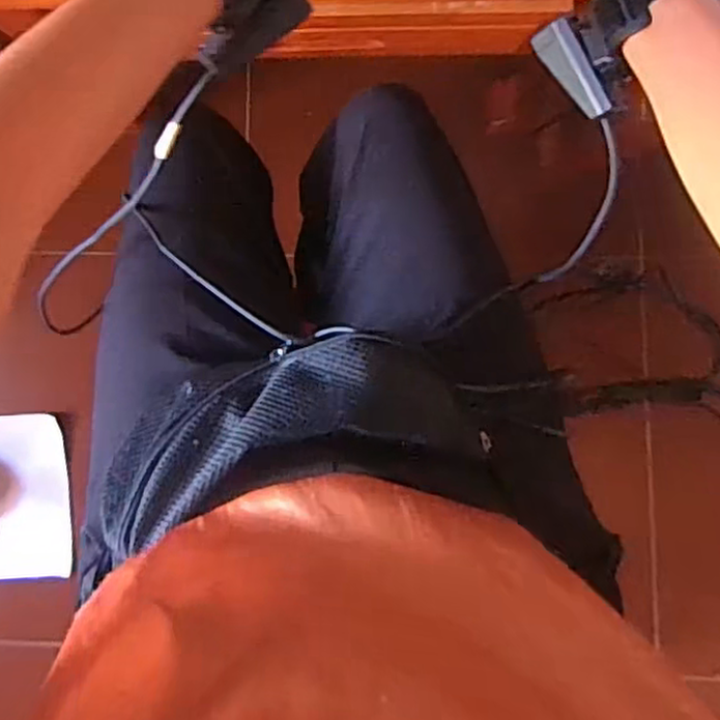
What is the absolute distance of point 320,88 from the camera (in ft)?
3.490

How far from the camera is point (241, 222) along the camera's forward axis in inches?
25.45

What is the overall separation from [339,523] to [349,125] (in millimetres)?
394

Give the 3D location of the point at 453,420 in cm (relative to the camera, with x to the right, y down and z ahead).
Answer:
(5.7, 3.4, 50.6)

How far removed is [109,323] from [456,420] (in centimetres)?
29.9

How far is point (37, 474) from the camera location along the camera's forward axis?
109.8 centimetres

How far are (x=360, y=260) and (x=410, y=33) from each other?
0.215 metres

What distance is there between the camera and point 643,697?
0.905 ft

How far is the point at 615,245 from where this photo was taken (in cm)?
67.6

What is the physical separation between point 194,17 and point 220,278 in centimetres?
29.0

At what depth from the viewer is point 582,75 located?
438 millimetres

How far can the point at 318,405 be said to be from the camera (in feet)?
1.514

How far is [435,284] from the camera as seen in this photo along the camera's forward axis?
0.587 meters

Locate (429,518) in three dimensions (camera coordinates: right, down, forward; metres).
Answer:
(0.030, 0.072, 0.380)

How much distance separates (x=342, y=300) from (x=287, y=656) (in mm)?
364

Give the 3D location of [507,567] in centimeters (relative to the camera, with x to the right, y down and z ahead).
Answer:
(5.8, 8.3, 34.3)

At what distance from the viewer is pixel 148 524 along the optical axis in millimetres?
460

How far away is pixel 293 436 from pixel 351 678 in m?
0.193
